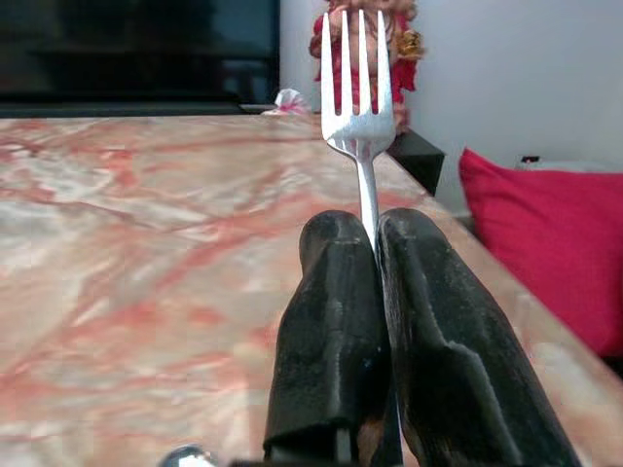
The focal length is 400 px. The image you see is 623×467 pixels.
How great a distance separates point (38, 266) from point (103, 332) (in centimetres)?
11.3

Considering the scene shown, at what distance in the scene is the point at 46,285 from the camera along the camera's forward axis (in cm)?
30.8

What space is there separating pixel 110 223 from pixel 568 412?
407 millimetres

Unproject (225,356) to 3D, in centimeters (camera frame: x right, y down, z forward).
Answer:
(-5.5, 8.3, 25.4)

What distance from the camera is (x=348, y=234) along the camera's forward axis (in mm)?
81

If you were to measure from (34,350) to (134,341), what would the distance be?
0.204 feet

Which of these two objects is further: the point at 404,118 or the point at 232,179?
the point at 404,118

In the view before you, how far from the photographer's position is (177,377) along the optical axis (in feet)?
0.783

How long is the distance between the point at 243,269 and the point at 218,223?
8.3 cm

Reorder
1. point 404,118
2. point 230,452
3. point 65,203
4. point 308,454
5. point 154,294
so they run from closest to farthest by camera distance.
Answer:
point 308,454
point 230,452
point 154,294
point 65,203
point 404,118

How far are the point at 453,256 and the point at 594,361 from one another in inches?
10.82

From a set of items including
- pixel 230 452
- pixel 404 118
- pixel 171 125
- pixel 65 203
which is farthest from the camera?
pixel 404 118

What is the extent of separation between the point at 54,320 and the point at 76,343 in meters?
0.033

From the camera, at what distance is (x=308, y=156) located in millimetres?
573

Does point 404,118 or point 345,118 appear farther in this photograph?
point 404,118

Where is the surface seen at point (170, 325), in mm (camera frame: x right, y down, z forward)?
(-98, 68, 276)

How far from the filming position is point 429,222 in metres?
0.090

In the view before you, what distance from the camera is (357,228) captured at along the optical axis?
8.5 cm

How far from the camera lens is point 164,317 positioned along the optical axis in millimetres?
282

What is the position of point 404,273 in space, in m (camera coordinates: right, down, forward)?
(0.017, 0.008, 0.069)

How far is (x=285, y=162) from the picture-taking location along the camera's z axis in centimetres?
54.6

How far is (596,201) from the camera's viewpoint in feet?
2.445

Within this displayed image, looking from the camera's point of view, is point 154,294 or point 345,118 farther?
point 154,294
